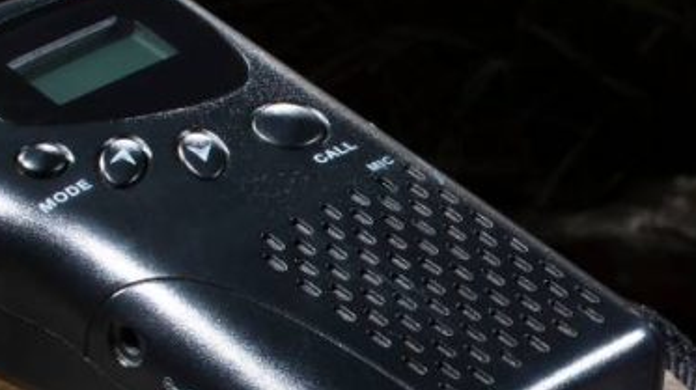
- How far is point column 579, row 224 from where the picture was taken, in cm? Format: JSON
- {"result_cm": 64.6}
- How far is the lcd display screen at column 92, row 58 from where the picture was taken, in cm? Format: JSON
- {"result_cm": 45.7}
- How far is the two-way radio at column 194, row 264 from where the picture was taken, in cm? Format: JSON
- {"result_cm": 41.7}
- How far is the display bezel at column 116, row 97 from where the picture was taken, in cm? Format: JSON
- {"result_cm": 44.9}
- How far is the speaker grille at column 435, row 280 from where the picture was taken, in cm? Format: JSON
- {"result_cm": 41.9}
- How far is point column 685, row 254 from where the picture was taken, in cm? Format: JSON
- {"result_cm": 64.0}
